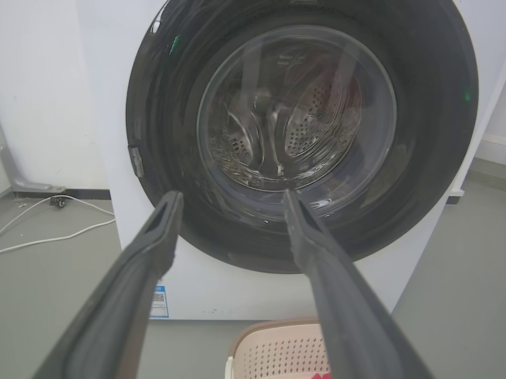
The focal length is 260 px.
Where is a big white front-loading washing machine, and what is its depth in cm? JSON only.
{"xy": [307, 95], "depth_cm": 42.6}
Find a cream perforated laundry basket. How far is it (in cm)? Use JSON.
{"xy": [279, 346], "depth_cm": 49.1}
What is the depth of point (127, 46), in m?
0.344
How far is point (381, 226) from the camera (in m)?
0.429
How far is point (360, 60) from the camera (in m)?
0.366
